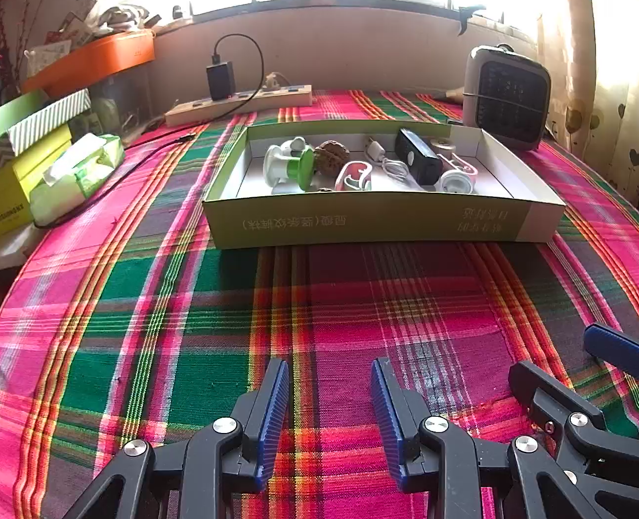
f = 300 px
Measured from the camera, the farther of the grey fan heater at (509,97) and the shallow green cardboard box at (378,223) is the grey fan heater.
Between the tissue pack at (79,174) and the shallow green cardboard box at (378,223), the distance is 31.7 centimeters.
As far as I can tell, the black charger at (221,81) is 43.1 centimeters from the camera.
Of the surface at (539,320) and the tissue pack at (79,174), the more remote from the camera is the tissue pack at (79,174).
As far as I can tell, the brown walnut at (332,156) is 22.8 centimeters from the camera.
The surface at (283,152) lies at roughly 22.4 centimeters from the camera.
Relative to the camera, the surface at (121,436) sits at a depth of 9.9 centimeters.
